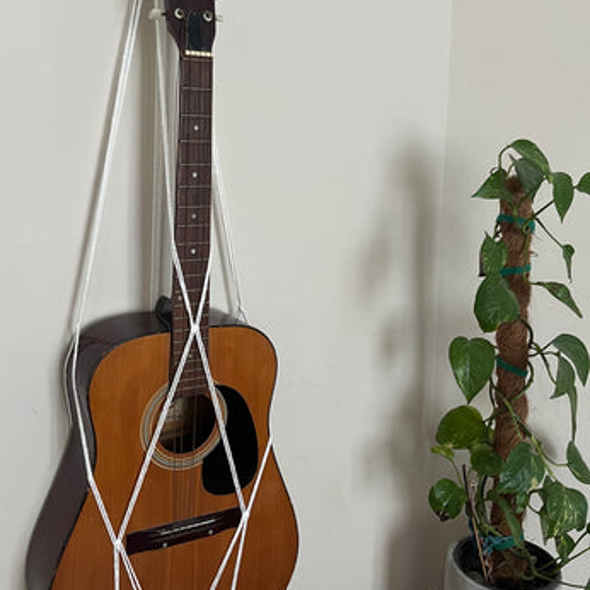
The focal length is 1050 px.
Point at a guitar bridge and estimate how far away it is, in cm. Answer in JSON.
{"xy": [181, 531], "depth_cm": 145.4}
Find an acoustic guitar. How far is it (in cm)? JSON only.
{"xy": [166, 433], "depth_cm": 146.1}
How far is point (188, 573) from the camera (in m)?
1.469
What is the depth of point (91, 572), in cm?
139.6
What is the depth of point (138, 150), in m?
1.461
